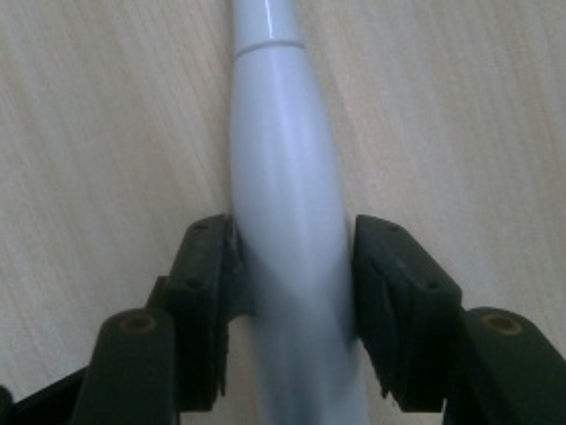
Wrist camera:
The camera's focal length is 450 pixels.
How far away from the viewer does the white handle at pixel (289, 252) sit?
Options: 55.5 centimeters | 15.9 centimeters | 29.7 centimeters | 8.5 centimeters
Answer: 8.5 centimeters
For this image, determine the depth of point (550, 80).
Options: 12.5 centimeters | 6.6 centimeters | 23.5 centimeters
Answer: 12.5 centimeters
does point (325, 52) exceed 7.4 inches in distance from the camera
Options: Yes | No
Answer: No
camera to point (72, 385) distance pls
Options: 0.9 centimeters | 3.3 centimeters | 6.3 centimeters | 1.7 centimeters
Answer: 6.3 centimeters
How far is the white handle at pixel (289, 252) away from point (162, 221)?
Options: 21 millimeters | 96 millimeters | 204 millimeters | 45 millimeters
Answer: 45 millimeters
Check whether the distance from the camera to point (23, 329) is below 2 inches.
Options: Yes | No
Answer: No
